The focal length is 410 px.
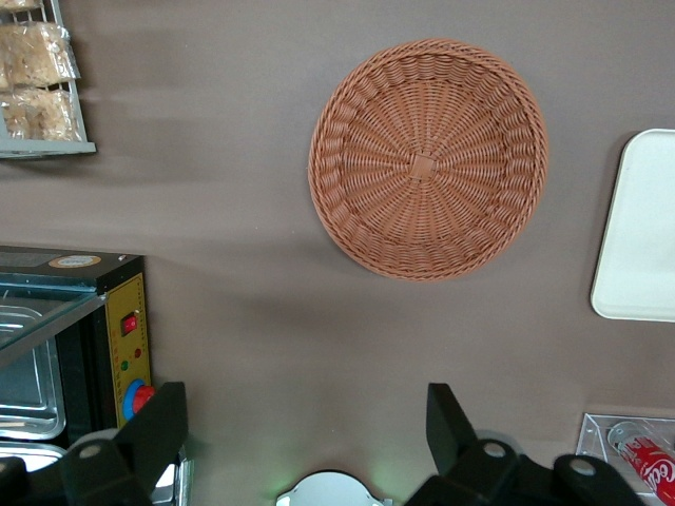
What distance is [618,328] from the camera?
23.91 inches

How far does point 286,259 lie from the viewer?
601 mm

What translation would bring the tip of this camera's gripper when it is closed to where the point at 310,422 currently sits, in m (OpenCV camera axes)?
(-0.037, 0.218, 0.510)

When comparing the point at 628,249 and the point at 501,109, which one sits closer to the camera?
the point at 501,109

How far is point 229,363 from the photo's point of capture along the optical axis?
2.134ft

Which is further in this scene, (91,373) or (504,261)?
(504,261)

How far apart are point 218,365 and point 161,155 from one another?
0.330 m

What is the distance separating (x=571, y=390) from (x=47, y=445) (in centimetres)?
77.0

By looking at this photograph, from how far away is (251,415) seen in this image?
675mm

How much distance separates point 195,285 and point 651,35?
0.688 m

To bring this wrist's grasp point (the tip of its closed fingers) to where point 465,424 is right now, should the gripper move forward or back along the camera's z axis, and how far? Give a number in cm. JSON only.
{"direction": "back", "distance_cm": 4.5}

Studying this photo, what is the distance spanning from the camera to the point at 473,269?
53.2 cm

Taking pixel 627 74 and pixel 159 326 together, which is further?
pixel 159 326

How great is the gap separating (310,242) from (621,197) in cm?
43.3

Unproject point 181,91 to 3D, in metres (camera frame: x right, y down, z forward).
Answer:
(-0.212, -0.224, 0.545)

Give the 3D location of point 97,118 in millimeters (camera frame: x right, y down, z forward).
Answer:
(-334, -193, 559)

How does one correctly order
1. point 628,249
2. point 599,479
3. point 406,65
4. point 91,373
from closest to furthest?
1. point 599,479
2. point 406,65
3. point 91,373
4. point 628,249

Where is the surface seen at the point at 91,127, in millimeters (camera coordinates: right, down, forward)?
(-345, -182, 562)

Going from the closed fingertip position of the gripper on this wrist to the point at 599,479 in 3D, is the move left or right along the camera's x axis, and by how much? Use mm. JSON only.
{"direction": "right", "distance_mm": 70}

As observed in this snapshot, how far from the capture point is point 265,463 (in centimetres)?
70.0

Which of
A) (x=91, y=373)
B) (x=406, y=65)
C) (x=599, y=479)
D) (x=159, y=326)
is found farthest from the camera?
(x=159, y=326)

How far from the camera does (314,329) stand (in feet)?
2.063

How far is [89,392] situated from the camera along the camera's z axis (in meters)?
0.525

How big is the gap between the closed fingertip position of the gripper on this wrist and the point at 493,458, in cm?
8.0

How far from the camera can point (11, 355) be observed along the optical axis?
369 millimetres

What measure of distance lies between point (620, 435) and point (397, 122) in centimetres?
59.7

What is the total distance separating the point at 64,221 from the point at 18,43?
23.2 cm
